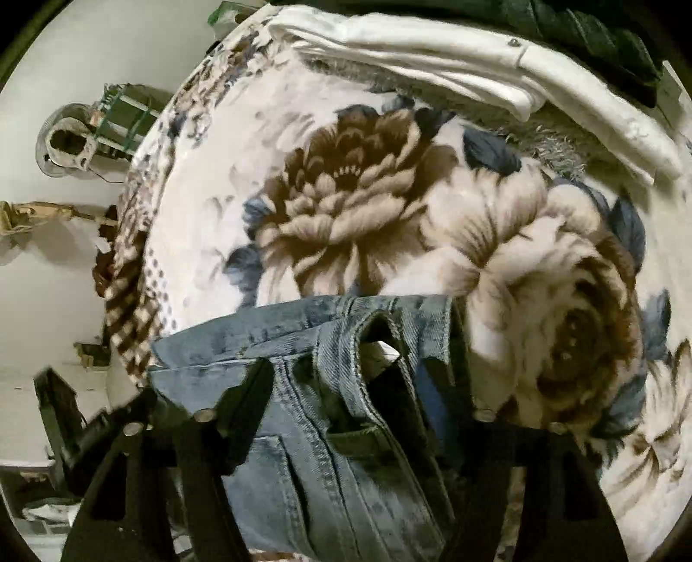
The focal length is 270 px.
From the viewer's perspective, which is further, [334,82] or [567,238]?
[334,82]

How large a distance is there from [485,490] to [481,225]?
0.297ft

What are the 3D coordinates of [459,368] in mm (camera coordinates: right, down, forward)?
(45, 29, 93)

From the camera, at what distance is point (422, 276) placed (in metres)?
0.11

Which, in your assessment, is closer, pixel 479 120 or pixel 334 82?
pixel 479 120

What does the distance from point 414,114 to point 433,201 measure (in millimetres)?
52

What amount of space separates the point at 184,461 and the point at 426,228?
0.380 ft

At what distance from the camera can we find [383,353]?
99 mm

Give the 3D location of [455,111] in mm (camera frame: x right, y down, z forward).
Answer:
(55, -89, 100)

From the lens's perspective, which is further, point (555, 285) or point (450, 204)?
point (450, 204)

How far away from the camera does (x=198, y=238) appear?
27.6cm

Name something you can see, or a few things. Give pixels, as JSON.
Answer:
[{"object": "floral blanket", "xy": [367, 208]}]

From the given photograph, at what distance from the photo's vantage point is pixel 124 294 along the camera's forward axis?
36.8 cm

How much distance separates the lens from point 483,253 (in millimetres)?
93

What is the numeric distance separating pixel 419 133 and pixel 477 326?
0.301ft

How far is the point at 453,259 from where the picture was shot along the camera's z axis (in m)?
0.10

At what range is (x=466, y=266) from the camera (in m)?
0.10

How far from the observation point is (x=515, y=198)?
0.285 ft
